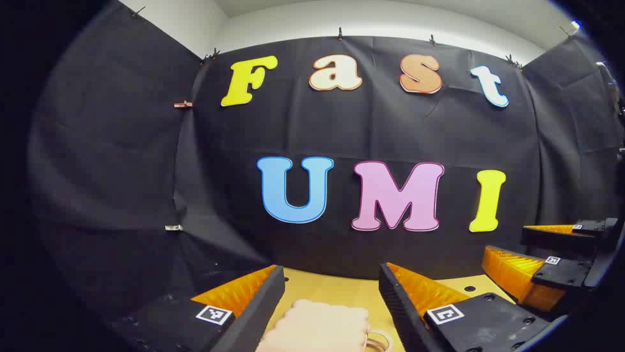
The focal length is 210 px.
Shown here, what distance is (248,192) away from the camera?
3.026ft

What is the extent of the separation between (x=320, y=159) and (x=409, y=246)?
0.565 m

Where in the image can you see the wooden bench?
(338,290)

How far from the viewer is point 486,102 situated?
635 millimetres

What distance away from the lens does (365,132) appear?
788 mm

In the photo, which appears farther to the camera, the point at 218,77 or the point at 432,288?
the point at 218,77

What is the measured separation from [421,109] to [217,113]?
0.999m

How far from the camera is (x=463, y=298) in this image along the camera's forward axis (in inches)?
2.66

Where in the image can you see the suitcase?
(314, 342)

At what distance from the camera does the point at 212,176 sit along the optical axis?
968mm

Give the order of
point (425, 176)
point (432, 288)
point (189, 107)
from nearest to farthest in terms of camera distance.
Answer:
point (432, 288), point (425, 176), point (189, 107)

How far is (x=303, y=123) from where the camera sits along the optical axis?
2.799 ft

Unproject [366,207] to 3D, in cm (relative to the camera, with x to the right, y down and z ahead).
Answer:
(21.5, 14.5, 78.5)

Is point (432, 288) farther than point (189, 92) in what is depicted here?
No

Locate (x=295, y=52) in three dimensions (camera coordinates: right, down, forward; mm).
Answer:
(-108, -734, 891)

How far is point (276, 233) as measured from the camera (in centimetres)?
90.6

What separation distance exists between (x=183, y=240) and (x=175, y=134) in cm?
68.5

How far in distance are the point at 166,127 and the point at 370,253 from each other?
1266 millimetres

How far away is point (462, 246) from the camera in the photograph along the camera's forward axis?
0.677 meters
